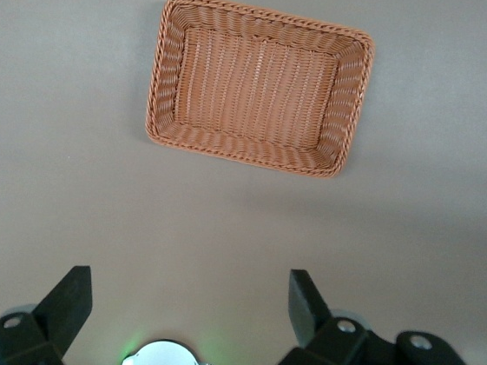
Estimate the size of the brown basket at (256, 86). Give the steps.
Physical size ≈ 34.2 cm
Opposite edges: (155, 63), (360, 108)
Size in the image = √((360 - 155)² + (108 - 63)²) = 210 px
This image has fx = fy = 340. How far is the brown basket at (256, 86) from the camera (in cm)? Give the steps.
Distance = focal length × physical size / size in the image = 340 × 34.2 / 210 = 55.4 cm
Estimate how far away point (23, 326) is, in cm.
10.4
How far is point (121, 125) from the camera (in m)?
0.63
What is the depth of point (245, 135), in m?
0.63
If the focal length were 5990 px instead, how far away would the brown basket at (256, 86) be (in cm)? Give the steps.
Distance = focal length × physical size / size in the image = 5990 × 34.2 / 210 = 975.5 cm
